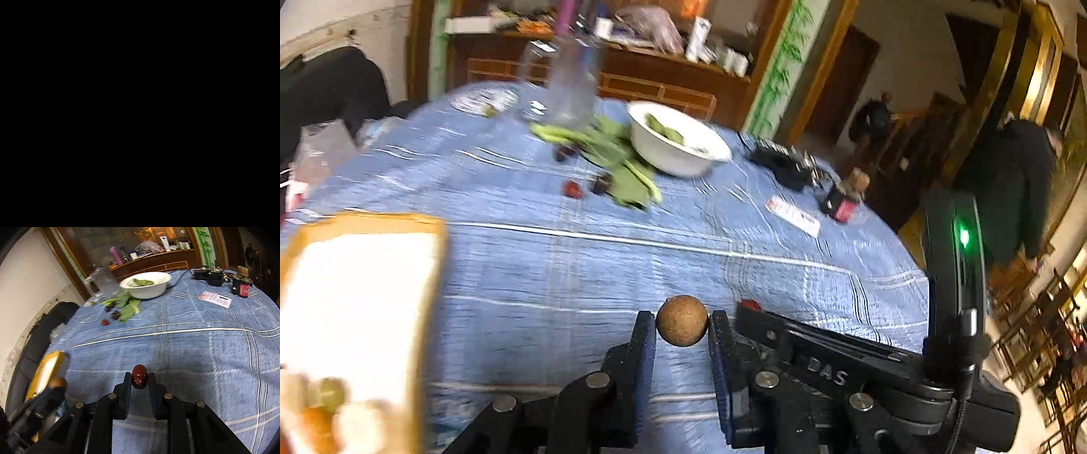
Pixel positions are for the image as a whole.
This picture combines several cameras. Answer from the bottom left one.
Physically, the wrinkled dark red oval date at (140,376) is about 29 mm in length.
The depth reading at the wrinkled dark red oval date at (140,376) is 113 mm.
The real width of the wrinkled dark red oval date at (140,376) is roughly 18 mm.
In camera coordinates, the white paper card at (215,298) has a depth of 198 mm.
